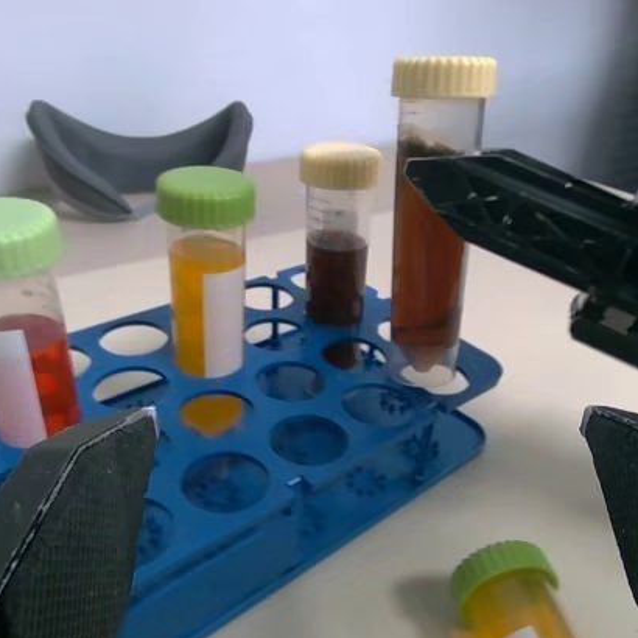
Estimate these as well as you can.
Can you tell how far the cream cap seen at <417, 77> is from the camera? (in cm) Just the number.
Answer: 19.4
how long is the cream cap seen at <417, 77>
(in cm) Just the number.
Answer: 3.2
